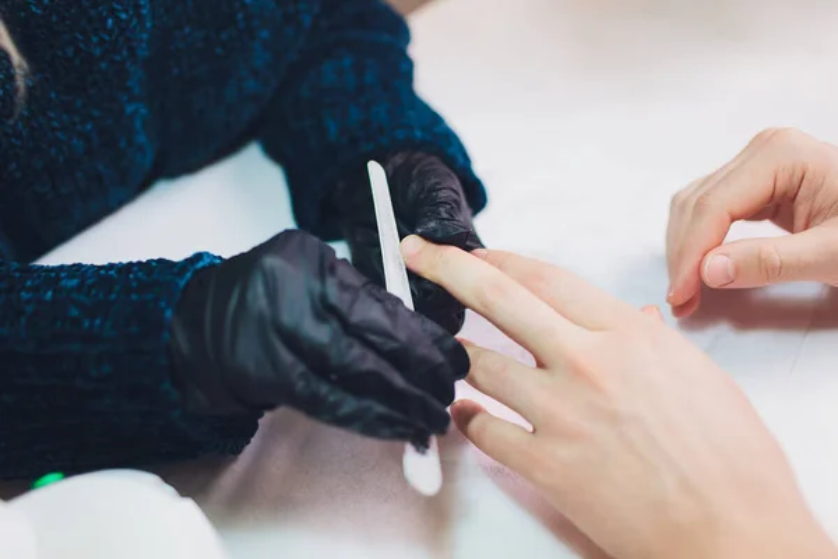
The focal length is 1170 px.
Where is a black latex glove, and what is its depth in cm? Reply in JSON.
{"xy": [310, 345], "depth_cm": 52.0}
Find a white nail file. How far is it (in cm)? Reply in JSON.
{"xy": [398, 287], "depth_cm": 58.9}
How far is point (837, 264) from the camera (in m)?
0.62
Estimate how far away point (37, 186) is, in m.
0.65
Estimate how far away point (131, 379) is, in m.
0.55
